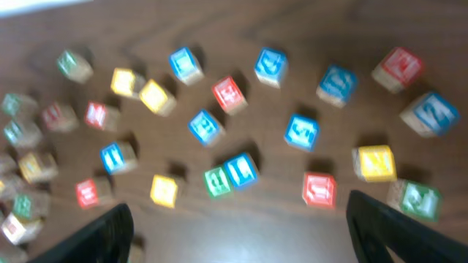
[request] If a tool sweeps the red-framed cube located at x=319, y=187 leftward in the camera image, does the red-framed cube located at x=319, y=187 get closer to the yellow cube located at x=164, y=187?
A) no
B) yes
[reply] B
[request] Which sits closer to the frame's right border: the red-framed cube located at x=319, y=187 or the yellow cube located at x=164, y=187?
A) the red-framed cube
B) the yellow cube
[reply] A
